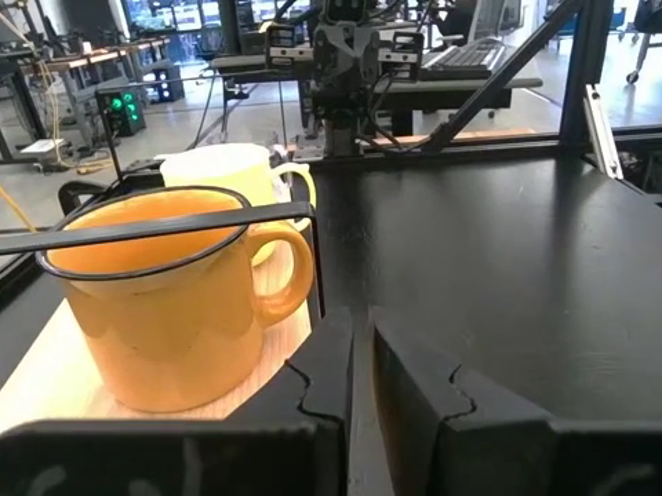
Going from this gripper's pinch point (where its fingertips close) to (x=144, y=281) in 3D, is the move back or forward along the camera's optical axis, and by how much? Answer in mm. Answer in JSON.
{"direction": "forward", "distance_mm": 92}

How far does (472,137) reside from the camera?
0.774 m

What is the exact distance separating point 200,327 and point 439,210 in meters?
0.408

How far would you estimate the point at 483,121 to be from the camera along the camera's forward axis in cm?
92.9

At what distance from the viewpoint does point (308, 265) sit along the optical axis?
286 millimetres

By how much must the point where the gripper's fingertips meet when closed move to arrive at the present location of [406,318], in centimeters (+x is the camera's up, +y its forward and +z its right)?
(-4.1, 27.8, 5.8)

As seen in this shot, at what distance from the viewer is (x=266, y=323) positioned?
28.2 centimetres

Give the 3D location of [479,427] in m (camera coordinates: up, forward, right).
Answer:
(-0.020, 0.051, 0.017)

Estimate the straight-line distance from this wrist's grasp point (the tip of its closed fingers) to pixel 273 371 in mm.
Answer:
191

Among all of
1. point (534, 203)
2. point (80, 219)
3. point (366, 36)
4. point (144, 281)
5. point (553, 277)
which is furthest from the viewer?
point (534, 203)

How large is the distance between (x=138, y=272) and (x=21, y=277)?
0.394m

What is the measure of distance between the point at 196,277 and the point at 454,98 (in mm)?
896

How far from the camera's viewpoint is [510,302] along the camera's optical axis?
396mm

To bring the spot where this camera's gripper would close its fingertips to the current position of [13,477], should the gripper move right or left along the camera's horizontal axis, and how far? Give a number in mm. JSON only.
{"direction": "left", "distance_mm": 34}

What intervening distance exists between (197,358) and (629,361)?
0.301 metres

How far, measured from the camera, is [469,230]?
516 mm

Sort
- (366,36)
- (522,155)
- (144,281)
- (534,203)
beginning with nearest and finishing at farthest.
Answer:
(144,281)
(366,36)
(534,203)
(522,155)

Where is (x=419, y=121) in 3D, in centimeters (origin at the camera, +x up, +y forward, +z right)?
(28.6, 102.0, 20.1)

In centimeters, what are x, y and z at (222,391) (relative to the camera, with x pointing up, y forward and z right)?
(-8.6, 26.2, -6.4)

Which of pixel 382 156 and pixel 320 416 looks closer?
pixel 320 416

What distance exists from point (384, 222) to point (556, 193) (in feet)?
0.761

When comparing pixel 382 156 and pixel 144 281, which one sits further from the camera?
pixel 382 156

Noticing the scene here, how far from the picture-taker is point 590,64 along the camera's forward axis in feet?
2.129

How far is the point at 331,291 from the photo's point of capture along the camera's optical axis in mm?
432

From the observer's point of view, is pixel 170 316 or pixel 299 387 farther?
pixel 170 316

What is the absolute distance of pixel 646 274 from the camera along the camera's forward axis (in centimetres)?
41.4

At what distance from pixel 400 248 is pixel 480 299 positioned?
0.117 m
